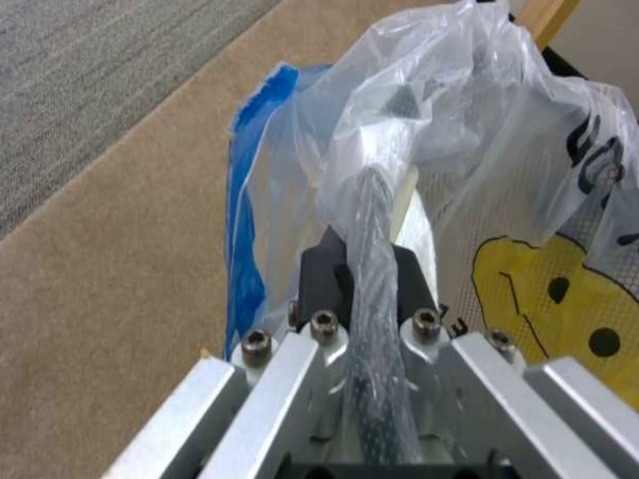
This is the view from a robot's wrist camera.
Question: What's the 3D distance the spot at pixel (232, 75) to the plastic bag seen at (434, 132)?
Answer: 594 millimeters

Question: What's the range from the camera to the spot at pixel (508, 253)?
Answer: 209 millimeters

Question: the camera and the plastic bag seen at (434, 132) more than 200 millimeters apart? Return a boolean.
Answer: false

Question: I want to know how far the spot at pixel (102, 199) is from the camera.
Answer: 481 millimeters

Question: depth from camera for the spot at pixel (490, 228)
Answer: 204 millimeters

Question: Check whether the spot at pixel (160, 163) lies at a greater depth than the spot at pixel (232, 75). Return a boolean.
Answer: false

